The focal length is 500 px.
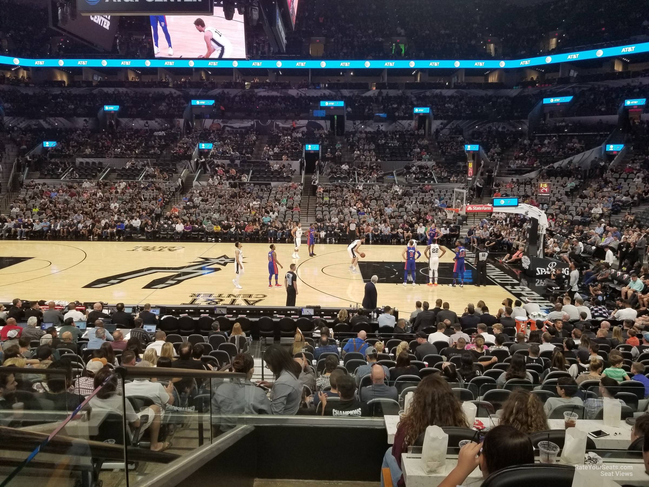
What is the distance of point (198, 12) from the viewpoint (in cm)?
1133

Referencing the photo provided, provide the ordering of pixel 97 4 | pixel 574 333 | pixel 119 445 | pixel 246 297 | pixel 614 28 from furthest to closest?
pixel 614 28
pixel 246 297
pixel 97 4
pixel 574 333
pixel 119 445

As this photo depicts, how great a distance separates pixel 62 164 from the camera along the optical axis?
33.3m

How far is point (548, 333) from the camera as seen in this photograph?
29.2ft

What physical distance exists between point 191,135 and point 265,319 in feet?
98.8

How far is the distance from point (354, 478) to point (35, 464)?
2.81 metres

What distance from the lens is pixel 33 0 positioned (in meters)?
43.2

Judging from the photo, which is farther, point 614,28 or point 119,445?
point 614,28

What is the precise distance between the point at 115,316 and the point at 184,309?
5.43 feet

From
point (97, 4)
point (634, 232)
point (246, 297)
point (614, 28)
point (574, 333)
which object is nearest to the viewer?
point (574, 333)

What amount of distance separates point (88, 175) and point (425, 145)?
23450 mm

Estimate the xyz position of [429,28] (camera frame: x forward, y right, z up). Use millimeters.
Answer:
(43906, 9290, 18974)

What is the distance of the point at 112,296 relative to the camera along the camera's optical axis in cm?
1481

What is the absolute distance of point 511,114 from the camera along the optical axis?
38.3 m

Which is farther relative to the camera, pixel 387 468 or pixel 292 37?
pixel 292 37

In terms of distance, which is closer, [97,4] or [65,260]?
[97,4]

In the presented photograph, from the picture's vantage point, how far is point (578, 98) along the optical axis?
36.2 meters

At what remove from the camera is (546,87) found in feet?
122

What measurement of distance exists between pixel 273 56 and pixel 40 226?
2158 cm

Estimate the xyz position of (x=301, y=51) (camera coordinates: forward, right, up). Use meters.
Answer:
(42.88, -1.95, 16.57)

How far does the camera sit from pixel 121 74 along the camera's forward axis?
44031 millimetres

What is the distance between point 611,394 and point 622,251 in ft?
46.2

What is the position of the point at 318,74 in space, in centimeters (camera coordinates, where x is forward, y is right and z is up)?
(4322, -51, 1470)
